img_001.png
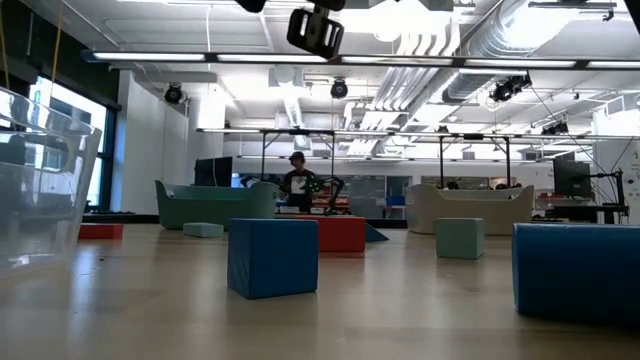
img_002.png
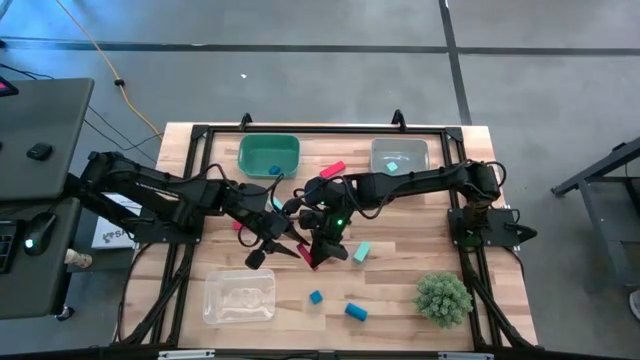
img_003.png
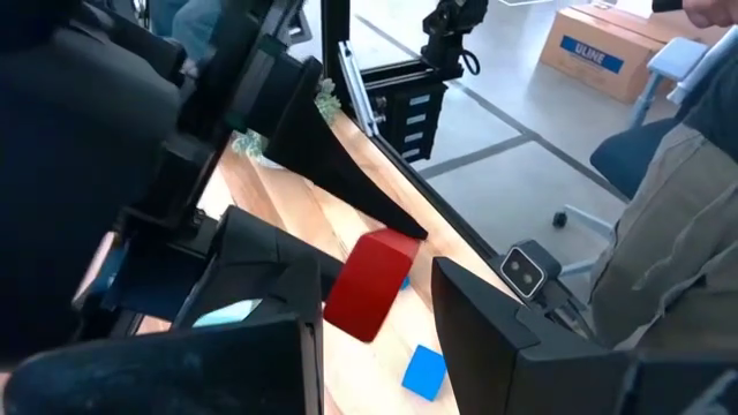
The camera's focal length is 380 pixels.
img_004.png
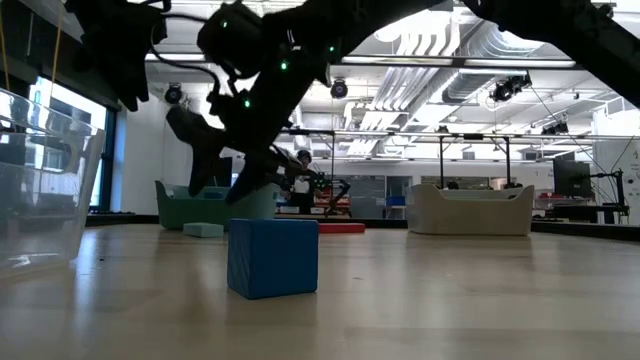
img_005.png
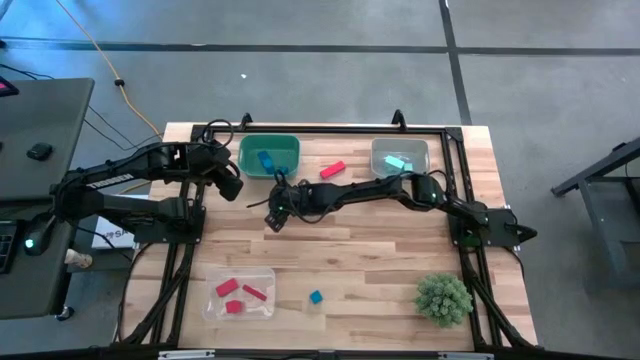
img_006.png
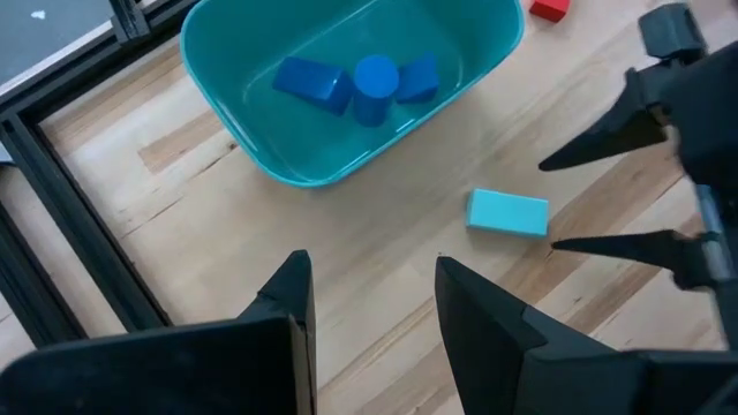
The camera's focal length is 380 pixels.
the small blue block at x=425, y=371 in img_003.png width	3 centimeters
